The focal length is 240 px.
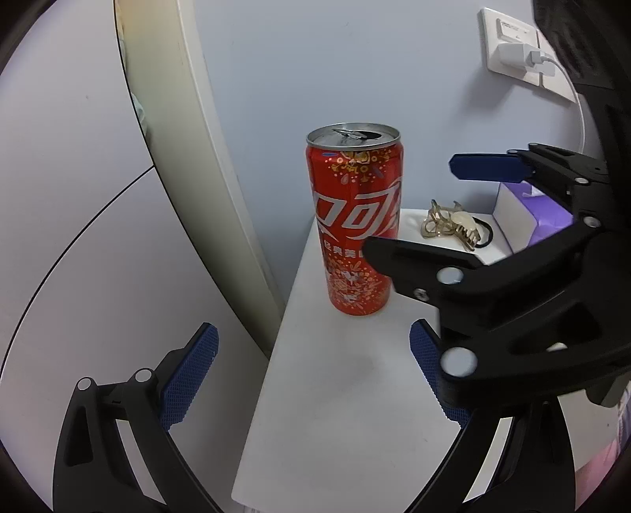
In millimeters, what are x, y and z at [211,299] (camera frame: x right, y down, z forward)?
(-156, 67, 359)

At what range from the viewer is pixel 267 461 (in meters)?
0.12

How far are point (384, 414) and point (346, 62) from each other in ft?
1.10

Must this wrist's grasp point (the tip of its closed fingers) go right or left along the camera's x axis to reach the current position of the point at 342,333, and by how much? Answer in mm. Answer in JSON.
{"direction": "right", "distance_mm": 26}

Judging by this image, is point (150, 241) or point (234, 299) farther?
point (234, 299)

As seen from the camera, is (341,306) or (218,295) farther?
(218,295)

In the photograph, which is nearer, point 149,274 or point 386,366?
point 386,366

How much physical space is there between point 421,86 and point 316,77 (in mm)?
123

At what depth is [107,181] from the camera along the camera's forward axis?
171 millimetres

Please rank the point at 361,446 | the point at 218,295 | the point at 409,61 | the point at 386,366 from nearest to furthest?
the point at 361,446, the point at 386,366, the point at 409,61, the point at 218,295

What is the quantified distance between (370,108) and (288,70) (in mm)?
108

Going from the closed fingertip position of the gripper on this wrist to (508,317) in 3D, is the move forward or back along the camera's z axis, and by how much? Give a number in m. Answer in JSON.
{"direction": "back", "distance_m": 0.079}

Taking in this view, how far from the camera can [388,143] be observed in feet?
0.36

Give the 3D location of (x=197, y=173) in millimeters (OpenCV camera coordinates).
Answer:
(-158, -115, 299)

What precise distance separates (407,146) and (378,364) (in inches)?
9.81

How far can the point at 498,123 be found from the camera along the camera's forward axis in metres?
0.21

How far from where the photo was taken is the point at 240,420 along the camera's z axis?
415 millimetres

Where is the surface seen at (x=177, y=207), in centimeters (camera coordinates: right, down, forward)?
(-21.0, -7.7, 33.7)

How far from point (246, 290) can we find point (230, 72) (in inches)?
14.35

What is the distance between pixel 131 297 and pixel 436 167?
0.40m

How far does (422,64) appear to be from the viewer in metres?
0.19

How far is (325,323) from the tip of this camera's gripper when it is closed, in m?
0.07

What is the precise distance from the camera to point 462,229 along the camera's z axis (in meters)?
0.23

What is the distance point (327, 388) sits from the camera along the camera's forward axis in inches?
6.10

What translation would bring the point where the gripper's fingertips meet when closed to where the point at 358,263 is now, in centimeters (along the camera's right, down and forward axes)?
(3.1, -3.1, 2.8)

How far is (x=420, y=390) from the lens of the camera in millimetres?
141

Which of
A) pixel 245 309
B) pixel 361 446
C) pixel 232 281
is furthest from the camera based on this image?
pixel 245 309
